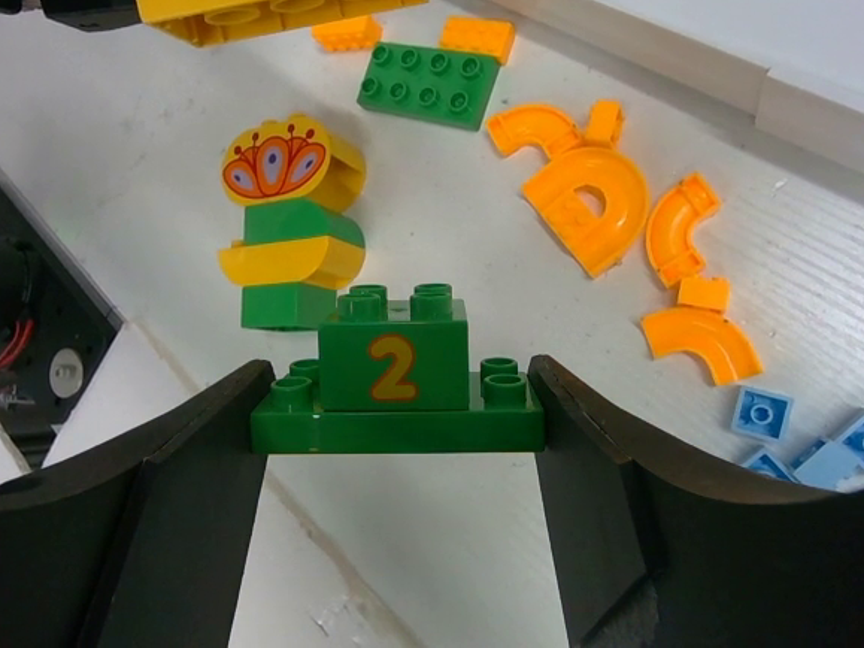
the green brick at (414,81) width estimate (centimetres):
3.2
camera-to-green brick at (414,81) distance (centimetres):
27.1
